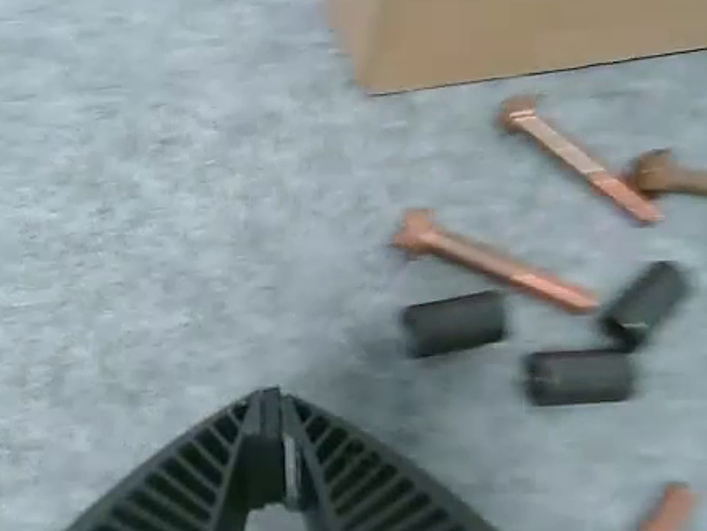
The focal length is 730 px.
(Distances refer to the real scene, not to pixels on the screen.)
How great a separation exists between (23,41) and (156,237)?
0.106 metres

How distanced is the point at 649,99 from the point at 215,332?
0.217 m

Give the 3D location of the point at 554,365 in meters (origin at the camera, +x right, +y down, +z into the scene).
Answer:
(0.065, 0.032, 0.239)

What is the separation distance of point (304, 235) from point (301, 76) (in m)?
0.077

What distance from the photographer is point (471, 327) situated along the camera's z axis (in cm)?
24.1

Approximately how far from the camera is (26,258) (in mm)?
243

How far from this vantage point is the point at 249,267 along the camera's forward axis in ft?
0.836

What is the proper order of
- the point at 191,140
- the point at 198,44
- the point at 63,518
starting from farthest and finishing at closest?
1. the point at 198,44
2. the point at 191,140
3. the point at 63,518

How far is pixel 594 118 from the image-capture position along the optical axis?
317mm

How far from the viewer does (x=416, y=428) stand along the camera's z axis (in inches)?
9.31

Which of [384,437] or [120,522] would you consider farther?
[384,437]

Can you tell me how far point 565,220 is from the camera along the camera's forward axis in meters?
0.288

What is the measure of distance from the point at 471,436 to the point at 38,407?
13.7 centimetres

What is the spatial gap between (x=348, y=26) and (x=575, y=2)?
0.286 feet

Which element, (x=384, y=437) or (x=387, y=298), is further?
(x=387, y=298)

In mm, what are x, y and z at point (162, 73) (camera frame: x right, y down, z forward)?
(-77, -77, 293)

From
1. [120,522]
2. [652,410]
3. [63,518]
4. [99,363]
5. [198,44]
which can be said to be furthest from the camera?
[198,44]

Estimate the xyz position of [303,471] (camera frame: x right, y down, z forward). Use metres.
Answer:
(-0.008, 0.033, 0.114)

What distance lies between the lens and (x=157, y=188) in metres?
0.265

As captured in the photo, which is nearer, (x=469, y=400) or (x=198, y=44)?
(x=469, y=400)

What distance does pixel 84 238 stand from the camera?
0.821 feet

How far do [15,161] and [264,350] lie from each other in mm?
115

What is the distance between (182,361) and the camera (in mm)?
234
